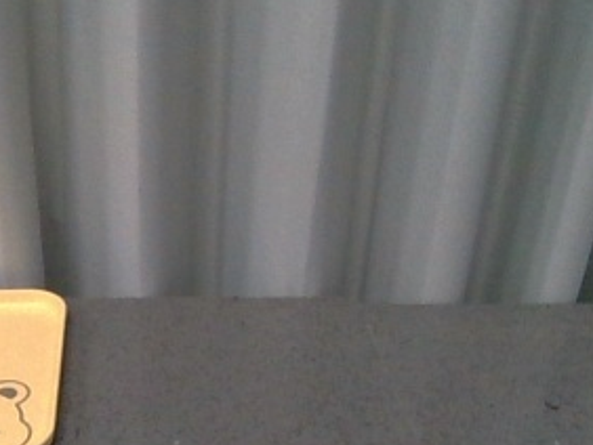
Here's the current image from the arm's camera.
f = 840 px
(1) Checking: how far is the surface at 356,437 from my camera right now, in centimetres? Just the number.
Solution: 55.4
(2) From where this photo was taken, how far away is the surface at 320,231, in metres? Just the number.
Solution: 0.736
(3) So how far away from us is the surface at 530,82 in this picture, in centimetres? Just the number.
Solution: 73.0
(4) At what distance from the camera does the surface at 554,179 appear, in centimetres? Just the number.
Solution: 74.2
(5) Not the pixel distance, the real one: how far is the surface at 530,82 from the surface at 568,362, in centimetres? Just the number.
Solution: 22.5
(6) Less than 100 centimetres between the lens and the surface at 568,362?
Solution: yes
